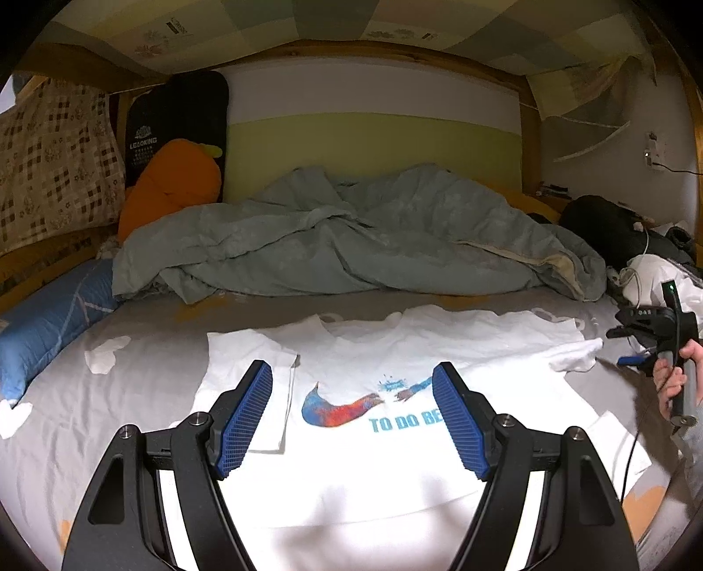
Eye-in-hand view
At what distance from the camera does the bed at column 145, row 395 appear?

28.2 centimetres

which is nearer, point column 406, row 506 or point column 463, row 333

point column 406, row 506

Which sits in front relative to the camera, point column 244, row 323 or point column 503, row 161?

point column 244, row 323

